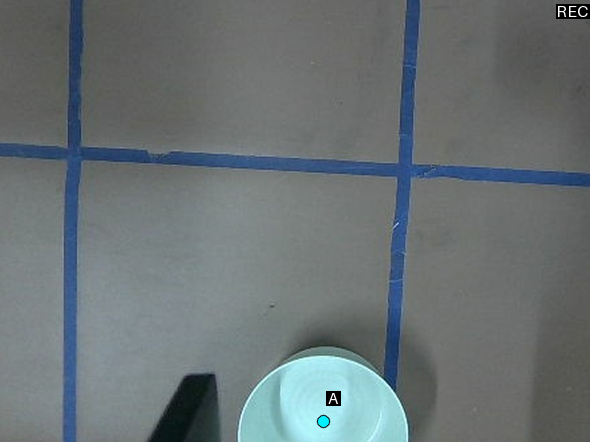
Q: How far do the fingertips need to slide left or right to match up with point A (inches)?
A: 1.5 inches to the left
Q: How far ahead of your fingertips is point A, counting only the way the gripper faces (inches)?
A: 11.7 inches
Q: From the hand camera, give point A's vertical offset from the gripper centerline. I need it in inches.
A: 6.9 inches down
